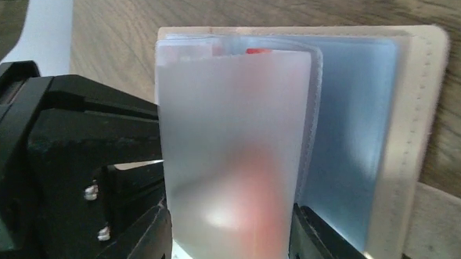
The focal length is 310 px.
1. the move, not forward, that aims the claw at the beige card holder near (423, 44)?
right: 5.1 centimeters; up: 5.4 centimeters
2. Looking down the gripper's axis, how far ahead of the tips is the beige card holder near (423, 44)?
0.9 centimeters
